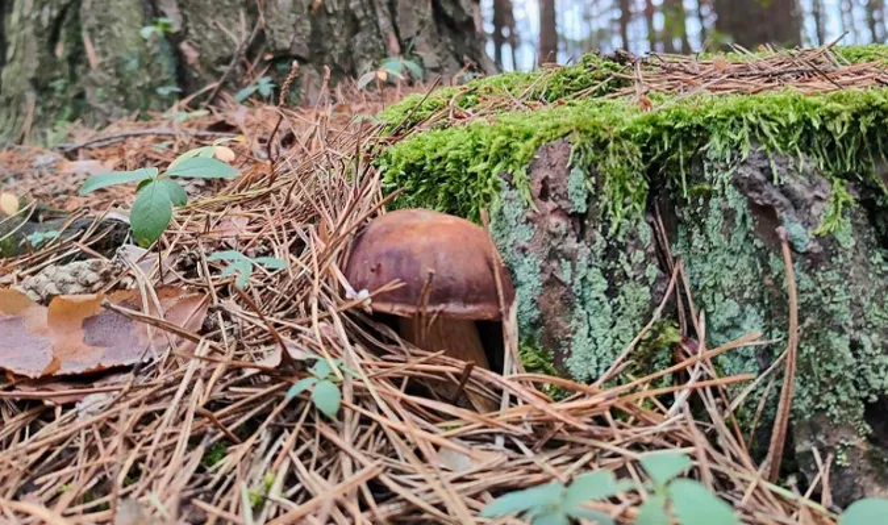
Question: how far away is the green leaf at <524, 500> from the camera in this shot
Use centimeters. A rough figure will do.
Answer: 28 centimeters.

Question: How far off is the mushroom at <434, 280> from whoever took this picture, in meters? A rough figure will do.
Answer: 0.36 meters.

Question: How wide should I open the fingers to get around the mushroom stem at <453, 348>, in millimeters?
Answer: 31 millimeters.

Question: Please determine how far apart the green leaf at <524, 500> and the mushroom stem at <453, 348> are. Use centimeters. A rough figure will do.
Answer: 11 centimeters.

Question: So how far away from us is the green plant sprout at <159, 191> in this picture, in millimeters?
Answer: 403 millimeters.

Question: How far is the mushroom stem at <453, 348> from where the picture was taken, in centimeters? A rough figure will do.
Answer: 39 centimeters.

